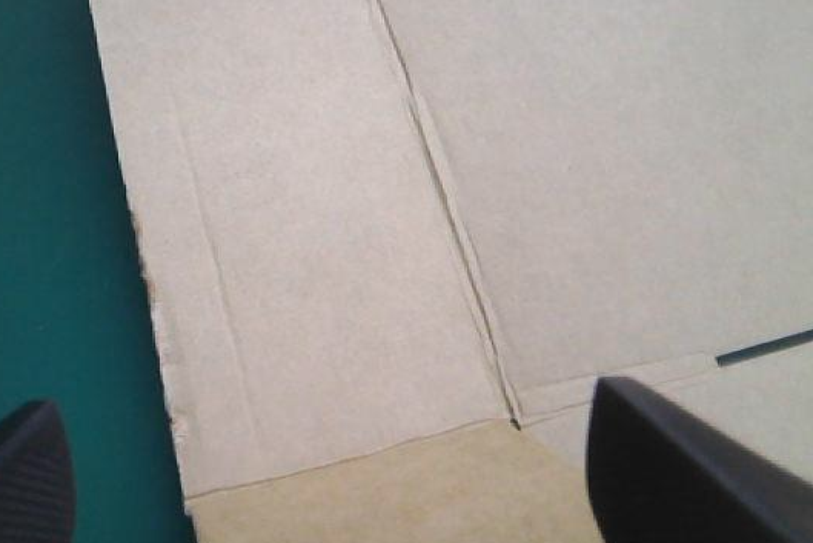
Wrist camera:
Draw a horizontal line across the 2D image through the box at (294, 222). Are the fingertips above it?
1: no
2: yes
1
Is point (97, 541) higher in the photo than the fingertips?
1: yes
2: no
2
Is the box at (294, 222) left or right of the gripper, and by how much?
left by 8 mm
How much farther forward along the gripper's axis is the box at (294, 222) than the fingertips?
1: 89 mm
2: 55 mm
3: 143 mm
3
